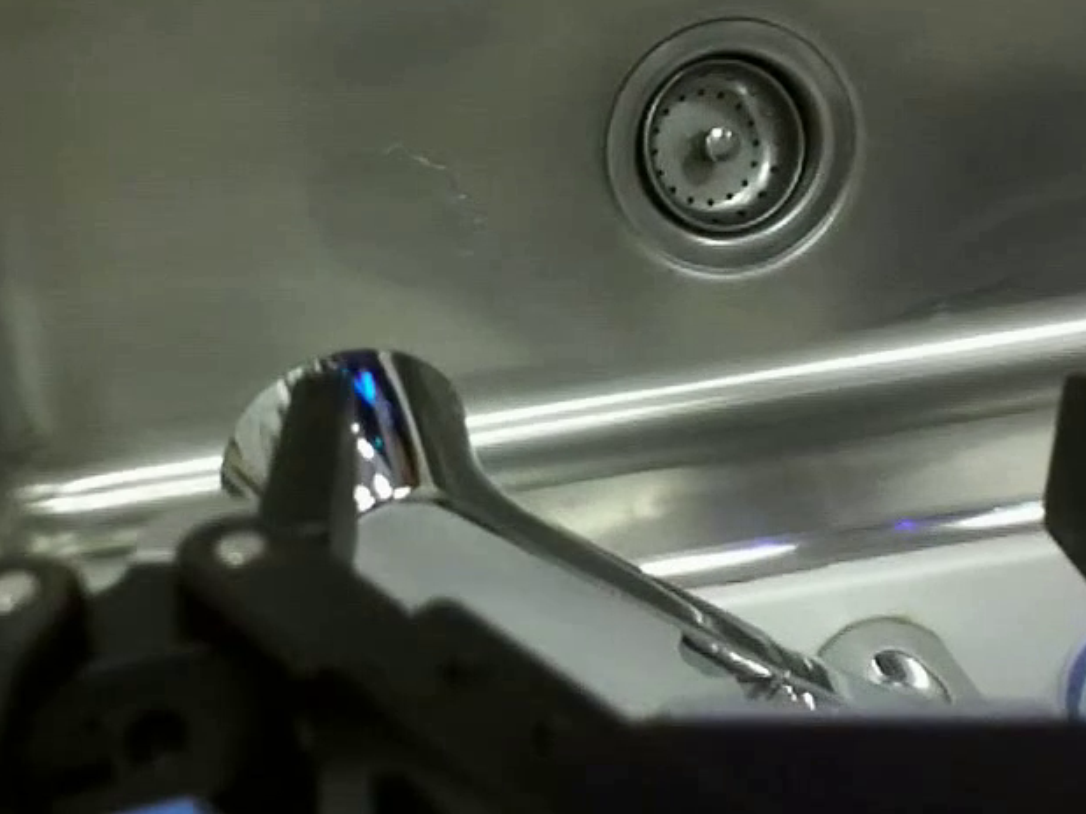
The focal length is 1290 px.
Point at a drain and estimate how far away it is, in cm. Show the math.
Pixel: (730, 121)
Opposite edges: (697, 267), (764, 23)
Span in pixels = sqrt((764 - 697)^2 + (267 - 23)^2) = 253 px
Actual span ≈ 11.4 cm
Depth = focal length * actual span / span in pixels = 1290 * 11.4 / 253 = 58.1 cm
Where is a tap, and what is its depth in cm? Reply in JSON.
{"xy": [309, 416], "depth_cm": 14.1}
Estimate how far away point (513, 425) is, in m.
0.59
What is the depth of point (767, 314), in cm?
60.2
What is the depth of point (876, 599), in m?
0.48
